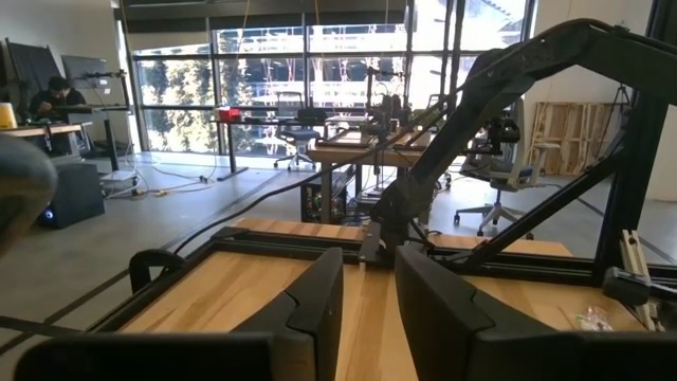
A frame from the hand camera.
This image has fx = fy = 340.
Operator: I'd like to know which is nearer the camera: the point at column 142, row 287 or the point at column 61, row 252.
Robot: It looks like the point at column 142, row 287 is nearer.
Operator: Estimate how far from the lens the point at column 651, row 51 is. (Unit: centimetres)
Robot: It's about 32 cm away.
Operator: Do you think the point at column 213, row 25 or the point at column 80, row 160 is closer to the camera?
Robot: The point at column 80, row 160 is in front.
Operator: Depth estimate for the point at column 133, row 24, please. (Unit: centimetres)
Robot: That's 493 cm.
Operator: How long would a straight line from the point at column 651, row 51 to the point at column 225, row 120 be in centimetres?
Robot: About 451 cm.
